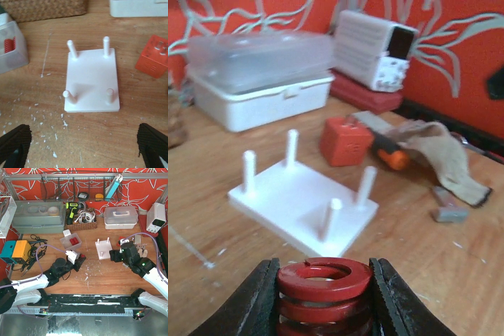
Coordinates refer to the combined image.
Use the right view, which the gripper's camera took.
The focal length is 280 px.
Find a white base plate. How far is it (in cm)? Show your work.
Position in the image: (297, 197)
Edges: (243, 165), (367, 224)
Size in the image = sqrt((367 - 243)^2 + (224 - 165)^2) = 137 px
Actual size: about 16.6 cm
Depth = focal length * actual size / size in the image = 280 * 16.6 / 137 = 33.9 cm
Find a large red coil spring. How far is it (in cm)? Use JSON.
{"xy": [324, 289], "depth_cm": 7.3}
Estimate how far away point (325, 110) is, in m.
0.64
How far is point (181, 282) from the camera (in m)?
0.26
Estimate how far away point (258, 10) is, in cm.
60.5
